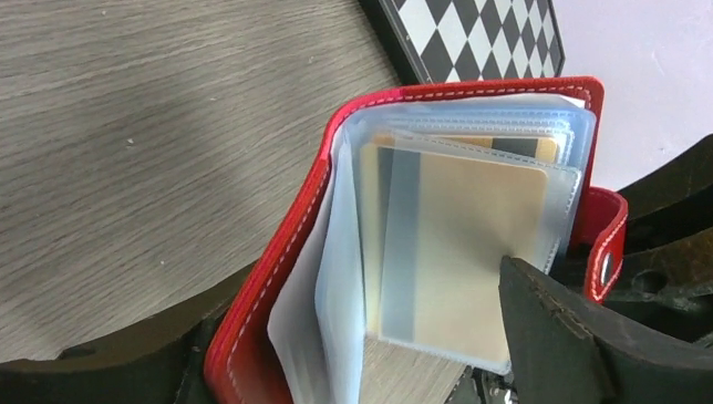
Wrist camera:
Seen from the camera, of the surface at (x=279, y=70) and the surface at (x=477, y=324) the further one is the surface at (x=279, y=70).
Seen from the camera, of the surface at (x=316, y=78) and the surface at (x=445, y=84) the further one is the surface at (x=316, y=78).
Seen from the camera, of the surface at (x=394, y=29) and the surface at (x=526, y=127) the further one is the surface at (x=394, y=29).
The camera sees the surface at (x=409, y=37) at a depth of 32.2 cm.
